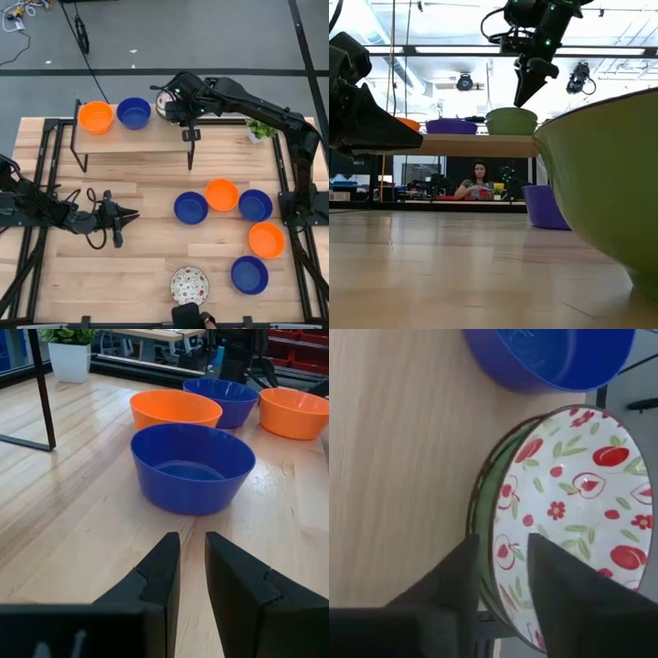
1. the depth at the spot at pixel [519, 366], in metres? A rough figure will do. Answer in JSON.
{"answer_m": 0.16}
2. Does the patterned bowl located at [572, 512] fall at a range of less than 0.095 m from the camera? Answer in JSON.
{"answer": false}
3. What distance is the spot at pixel [473, 564] from the camera at, in metres? A rough figure will do. Answer in JSON.
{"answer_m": 0.08}
4. Is it the spot at pixel [381, 378] or the spot at pixel [572, 375] that's closer to the camera? Answer in JSON.
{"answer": "spot at pixel [381, 378]"}
5. which is nearer, the spot at pixel [564, 365] or the spot at pixel [356, 514]
Answer in JSON.
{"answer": "spot at pixel [356, 514]"}
6. Looking at this photo, what's the depth of the spot at pixel [340, 523], in metres? A rough figure will do. Answer in JSON.
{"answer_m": 0.15}
